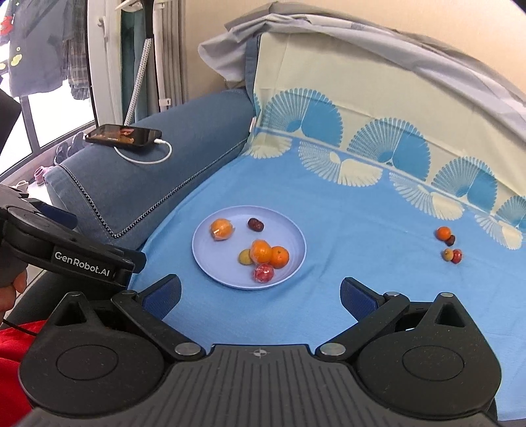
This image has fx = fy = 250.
If x runs from the photo's left edge rightward, is the phone at (124, 134)'s x minus the small yellowish fruit at (245, 257)'s x positive?
A: no B: yes
Answer: A
If a tool sweeps the phone at (124, 134) leftward in the camera image, does the phone at (124, 134) get closer to the dark date at (255, 224)?
A: yes B: no
Answer: B
